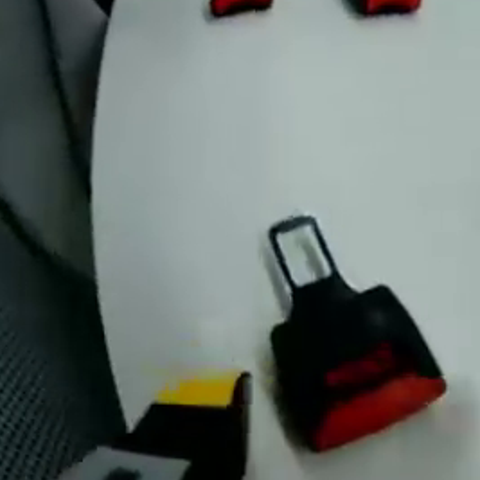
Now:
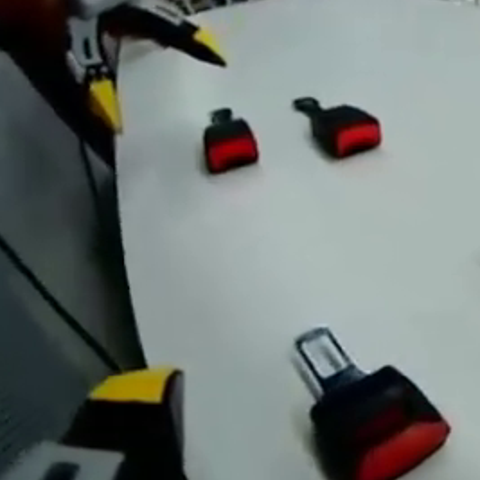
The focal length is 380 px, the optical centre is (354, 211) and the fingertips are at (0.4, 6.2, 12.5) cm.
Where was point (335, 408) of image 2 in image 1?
[304, 335]
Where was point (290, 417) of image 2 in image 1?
[247, 331]
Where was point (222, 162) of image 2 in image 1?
[228, 4]
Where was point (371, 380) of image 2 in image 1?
[357, 302]
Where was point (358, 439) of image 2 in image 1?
[327, 384]
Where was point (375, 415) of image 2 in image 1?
[353, 355]
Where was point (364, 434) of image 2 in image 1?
[335, 378]
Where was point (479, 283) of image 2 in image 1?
out of view
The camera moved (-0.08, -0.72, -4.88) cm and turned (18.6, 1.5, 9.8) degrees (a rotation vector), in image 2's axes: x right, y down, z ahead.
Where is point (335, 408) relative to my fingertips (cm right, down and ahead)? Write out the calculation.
In image 1: (304, 335)
Lens distortion: too large to triangulate
Depth by eye ≈ 14.4 cm
Right of the camera ≈ -0.8 cm
Down from the camera ≈ 8.3 cm
Offset = (right, down, depth) - fingertips = (-0.8, 8.3, 14.4) - (0.4, 6.2, 12.5) = (-1.2, 2.1, 1.9) cm
Is that point where the fingertips would close? no
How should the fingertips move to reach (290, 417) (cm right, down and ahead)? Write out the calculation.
In image 1: (247, 331)
Lens distortion: too large to triangulate
Depth by eye ≈ 16.4 cm
Right of the camera ≈ -3.1 cm
Down from the camera ≈ 10.1 cm
Offset = (right, down, depth) - fingertips = (-3.1, 10.1, 16.4) - (0.4, 6.2, 12.5) = (-3.5, 3.9, 3.9) cm
Is that point where the fingertips would close? no
